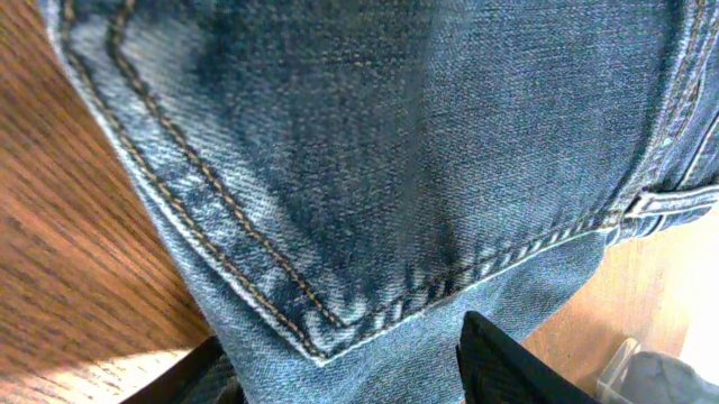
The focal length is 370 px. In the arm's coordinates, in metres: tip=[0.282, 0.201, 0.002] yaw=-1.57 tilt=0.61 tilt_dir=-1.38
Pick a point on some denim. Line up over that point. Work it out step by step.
Denim: at (371, 168)
Spot straight below the gripper: (356, 331)
Offset right in the picture ≈ -0.006 m (as if seen from straight overhead; perspective puts the point's pixel right of the landing spot)
Offset up in the picture ≈ 0.048 m
Picture right, in the arm's axes = (cos(yaw), sin(yaw)) = (cos(-1.57), sin(-1.57)) = (0.001, -1.000)
Picture up, in the arm's axes = (-sin(yaw), cos(yaw)) = (1.000, 0.001)
Move = offset right × picture right + offset up × picture up = -0.006 × (0.001, -1.000) + 0.048 × (1.000, 0.001) = (0.048, 0.006) m
New position = tip + move = (0.282, 0.201) + (0.048, 0.006) = (0.330, 0.207) m
Length of the move = √(0.048² + 0.006²) = 0.048 m
Lined up before moving (within 0.02 m)? 0.048 ≥ 0.02, so no
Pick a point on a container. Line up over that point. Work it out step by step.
Container: at (663, 376)
Spot straight below the gripper: (356, 331)
Offset right in the picture ≈ 0.349 m
Offset up in the picture ≈ -0.206 m
Picture right, in the arm's axes = (cos(yaw), sin(yaw)) = (cos(-1.57), sin(-1.57)) = (0.001, -1.000)
Picture up, in the arm's axes = (-sin(yaw), cos(yaw)) = (1.000, 0.001)
Move = offset right × picture right + offset up × picture up = 0.349 × (0.001, -1.000) + (-0.206) × (1.000, 0.001) = (-0.206, -0.349) m
New position = tip + move = (0.282, 0.201) + (-0.206, -0.349) = (0.076, -0.148) m
Length of the move = √((-0.206)² + (-0.349)²) = 0.405 m
Lined up before moving (within 0.02 m)? 0.405 ≥ 0.02, so no
